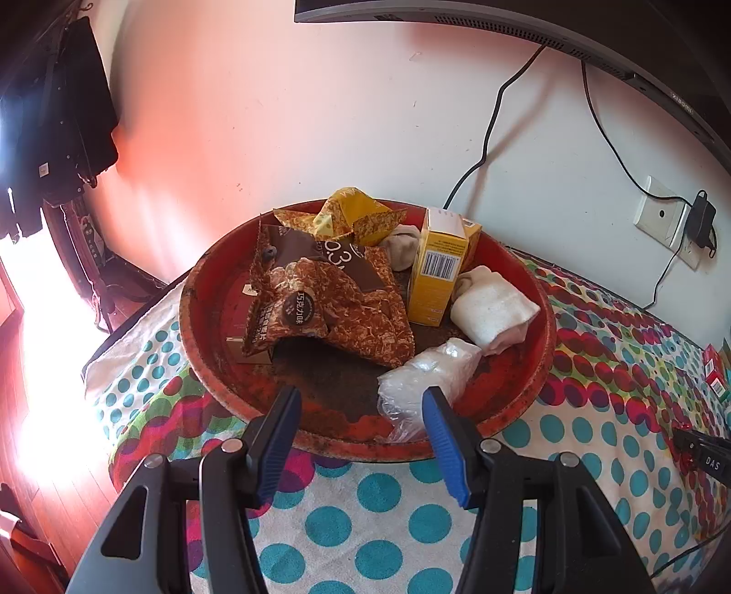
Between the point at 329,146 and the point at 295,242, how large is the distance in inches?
12.21

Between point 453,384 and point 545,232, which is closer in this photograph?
point 453,384

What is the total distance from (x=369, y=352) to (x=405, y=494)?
0.092 m

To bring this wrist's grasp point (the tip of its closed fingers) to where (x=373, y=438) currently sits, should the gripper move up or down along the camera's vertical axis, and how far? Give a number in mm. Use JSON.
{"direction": "down", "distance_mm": 40}

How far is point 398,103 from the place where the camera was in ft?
1.033

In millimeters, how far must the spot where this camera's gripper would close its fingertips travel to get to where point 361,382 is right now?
62

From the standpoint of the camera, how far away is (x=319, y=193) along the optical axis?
18.28 inches

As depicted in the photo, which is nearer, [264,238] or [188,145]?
[264,238]

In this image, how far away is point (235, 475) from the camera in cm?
6.2

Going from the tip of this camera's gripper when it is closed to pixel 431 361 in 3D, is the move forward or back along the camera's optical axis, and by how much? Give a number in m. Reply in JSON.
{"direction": "forward", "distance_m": 0.030}

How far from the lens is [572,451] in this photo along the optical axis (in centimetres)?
14.8

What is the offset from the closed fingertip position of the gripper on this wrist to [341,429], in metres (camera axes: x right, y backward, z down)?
(-0.012, -0.033, 0.035)

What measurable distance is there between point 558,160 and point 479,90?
141 mm

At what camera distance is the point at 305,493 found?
13.3 centimetres

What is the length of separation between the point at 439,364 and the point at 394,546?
0.357ft

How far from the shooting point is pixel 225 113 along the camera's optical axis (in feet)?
1.371

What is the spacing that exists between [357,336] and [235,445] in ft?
0.378

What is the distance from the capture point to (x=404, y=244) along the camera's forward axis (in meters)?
0.272

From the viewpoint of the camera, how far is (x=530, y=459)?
2.66 inches

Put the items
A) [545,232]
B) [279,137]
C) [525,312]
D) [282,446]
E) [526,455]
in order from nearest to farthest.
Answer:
[282,446], [526,455], [525,312], [545,232], [279,137]

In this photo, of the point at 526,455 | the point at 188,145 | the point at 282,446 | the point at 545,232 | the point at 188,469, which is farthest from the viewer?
the point at 188,145

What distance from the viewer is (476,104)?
273 millimetres

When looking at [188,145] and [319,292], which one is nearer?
[319,292]

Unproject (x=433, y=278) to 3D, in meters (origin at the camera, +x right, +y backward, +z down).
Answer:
(0.053, -0.203, -0.027)

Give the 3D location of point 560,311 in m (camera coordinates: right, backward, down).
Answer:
(0.225, -0.261, -0.005)

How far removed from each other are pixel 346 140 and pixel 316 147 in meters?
0.059

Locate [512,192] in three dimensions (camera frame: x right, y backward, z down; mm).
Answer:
(211, -326, -172)
